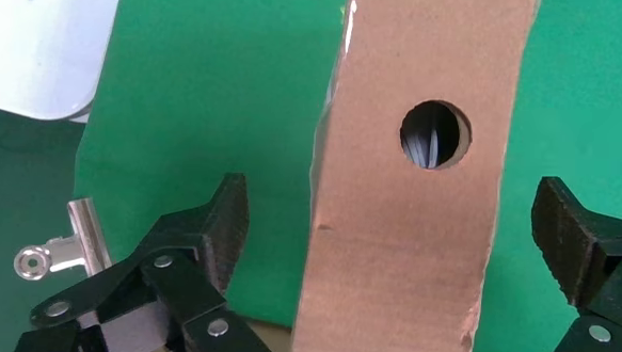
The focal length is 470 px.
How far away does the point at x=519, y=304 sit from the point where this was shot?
about 34.8 cm
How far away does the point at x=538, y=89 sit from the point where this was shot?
about 34.4 cm
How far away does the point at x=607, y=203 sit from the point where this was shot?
about 33.5 cm
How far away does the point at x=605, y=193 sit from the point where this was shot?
about 33.6 cm
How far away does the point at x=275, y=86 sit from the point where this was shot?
about 37.0 cm
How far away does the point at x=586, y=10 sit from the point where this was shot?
about 33.7 cm
